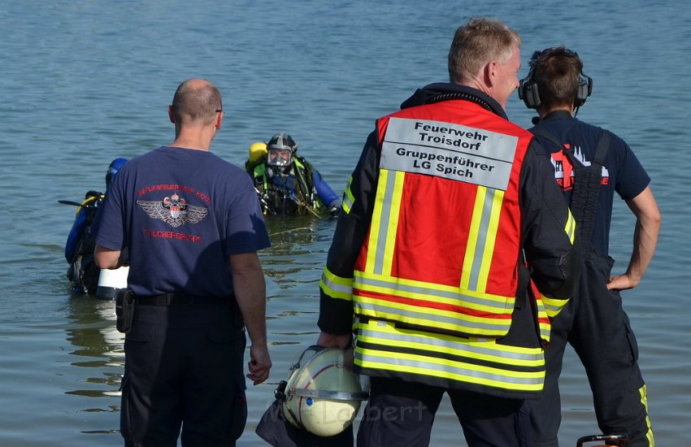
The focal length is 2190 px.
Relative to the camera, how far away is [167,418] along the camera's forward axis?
314 inches

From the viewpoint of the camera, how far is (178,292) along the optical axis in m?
7.79

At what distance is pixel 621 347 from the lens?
8.28m

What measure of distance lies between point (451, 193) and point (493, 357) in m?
0.52

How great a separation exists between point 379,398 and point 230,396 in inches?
47.7

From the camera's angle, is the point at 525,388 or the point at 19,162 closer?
the point at 525,388

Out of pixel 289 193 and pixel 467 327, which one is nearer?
pixel 467 327

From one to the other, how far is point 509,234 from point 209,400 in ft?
5.89

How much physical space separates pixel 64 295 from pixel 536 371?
1060 cm

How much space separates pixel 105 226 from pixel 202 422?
0.79 metres

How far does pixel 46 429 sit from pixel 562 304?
15.2 ft

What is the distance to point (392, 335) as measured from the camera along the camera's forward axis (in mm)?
6711

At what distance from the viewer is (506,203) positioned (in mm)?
6488

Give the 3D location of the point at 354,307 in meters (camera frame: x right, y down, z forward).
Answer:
(0.03, 0.26, 6.89)

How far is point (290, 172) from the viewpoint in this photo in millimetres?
22766

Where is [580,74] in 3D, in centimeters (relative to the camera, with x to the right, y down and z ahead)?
(90, -57, 841)

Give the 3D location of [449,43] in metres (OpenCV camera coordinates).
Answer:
(2.61, -4.54, 55.25)

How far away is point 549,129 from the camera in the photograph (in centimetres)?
829

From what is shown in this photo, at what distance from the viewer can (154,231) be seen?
775 centimetres

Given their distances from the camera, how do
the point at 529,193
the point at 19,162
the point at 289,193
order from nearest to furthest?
the point at 529,193 < the point at 289,193 < the point at 19,162

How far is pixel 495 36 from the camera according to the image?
6730 mm

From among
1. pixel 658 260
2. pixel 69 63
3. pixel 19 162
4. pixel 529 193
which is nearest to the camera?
pixel 529 193

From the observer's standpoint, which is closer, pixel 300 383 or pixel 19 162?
pixel 300 383
